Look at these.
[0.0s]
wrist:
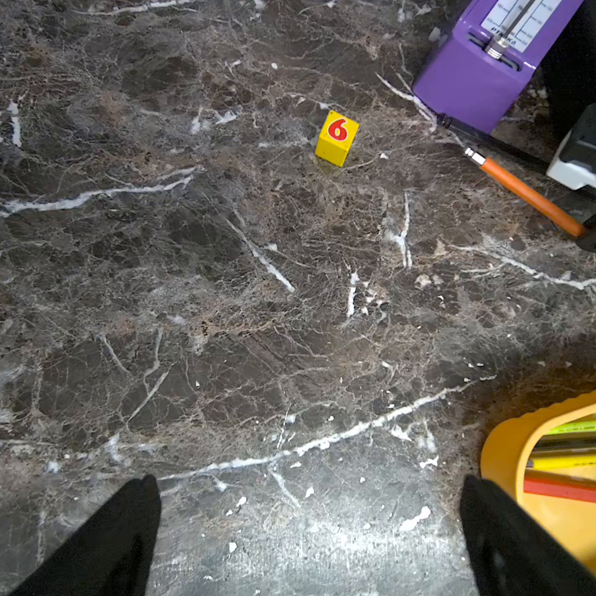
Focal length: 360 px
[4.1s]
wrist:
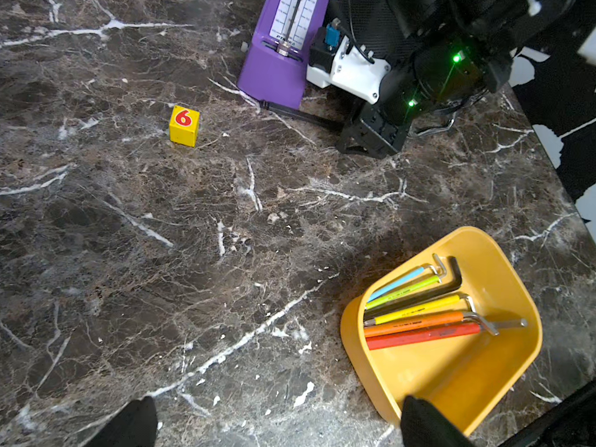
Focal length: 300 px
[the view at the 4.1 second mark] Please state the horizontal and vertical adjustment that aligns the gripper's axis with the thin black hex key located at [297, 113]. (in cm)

right 2.0, up 5.4

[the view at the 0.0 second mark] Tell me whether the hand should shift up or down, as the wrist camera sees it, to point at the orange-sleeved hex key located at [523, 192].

up

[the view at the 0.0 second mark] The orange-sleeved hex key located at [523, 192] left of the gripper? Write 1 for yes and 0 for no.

0

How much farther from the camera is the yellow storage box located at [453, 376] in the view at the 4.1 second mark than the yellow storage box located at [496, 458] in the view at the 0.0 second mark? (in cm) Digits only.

8.6

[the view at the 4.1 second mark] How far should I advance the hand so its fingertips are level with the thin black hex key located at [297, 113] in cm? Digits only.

40.1

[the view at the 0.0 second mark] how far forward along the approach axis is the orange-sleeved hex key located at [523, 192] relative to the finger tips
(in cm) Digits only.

28.4

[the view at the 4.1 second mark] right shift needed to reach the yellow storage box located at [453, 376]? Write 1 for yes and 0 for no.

1

